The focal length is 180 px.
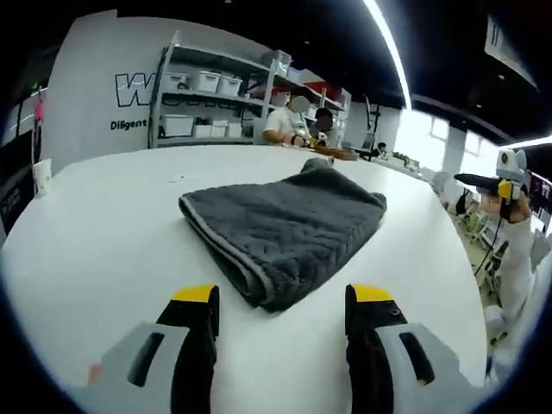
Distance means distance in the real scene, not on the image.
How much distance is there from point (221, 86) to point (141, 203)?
7.122ft

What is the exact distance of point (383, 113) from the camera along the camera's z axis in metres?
4.867

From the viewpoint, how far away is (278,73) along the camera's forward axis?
7.507 feet

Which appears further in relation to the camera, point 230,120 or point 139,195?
point 230,120

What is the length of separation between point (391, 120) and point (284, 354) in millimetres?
6673

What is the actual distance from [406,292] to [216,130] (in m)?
2.622

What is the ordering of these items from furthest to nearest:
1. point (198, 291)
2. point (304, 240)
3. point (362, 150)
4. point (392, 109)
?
1. point (392, 109)
2. point (362, 150)
3. point (304, 240)
4. point (198, 291)

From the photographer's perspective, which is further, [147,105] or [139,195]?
[147,105]

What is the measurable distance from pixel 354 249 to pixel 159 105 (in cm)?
203.1

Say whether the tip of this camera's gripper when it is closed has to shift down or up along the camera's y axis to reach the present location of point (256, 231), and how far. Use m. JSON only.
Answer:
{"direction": "up", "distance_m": 0.027}

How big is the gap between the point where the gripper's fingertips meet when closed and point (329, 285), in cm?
6.2

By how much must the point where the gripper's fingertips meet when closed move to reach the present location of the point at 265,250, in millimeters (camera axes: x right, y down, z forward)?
(-9, -15, 21)

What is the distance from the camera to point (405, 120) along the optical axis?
438.9 centimetres

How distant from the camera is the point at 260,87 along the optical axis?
2763 mm

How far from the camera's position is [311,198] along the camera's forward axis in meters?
0.287

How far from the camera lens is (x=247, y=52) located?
89.42 inches

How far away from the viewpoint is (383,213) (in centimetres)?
30.0

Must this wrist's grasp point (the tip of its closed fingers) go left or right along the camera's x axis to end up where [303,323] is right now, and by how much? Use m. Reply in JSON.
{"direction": "right", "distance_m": 0.020}

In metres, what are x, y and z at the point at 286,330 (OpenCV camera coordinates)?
(0.005, 0.087, 0.107)

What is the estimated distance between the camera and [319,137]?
1.618 meters

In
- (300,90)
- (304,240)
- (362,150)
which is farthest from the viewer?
(362,150)

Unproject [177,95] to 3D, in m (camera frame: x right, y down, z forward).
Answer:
(-1.306, -1.428, 1.745)

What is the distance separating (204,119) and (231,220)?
280.3 cm

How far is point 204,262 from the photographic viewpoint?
15.9 centimetres

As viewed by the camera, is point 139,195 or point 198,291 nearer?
point 198,291

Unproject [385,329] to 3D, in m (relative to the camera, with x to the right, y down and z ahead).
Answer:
(0.050, 0.058, 0.061)

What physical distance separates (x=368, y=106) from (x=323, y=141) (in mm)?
783
